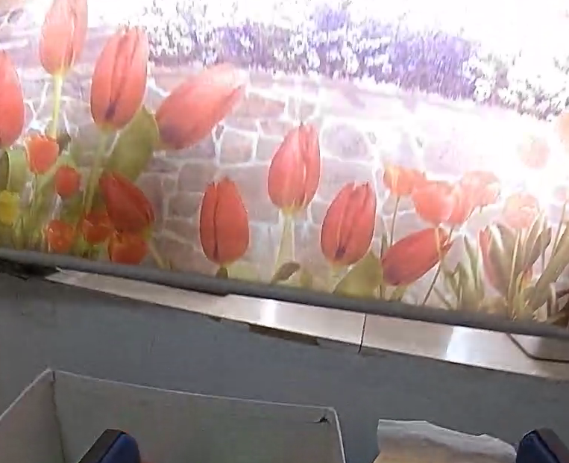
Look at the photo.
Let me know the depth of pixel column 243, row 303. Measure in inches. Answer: 24.6 inches.
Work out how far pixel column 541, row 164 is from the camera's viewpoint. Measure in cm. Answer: 47.2 centimetres.
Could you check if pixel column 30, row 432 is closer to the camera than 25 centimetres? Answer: No.
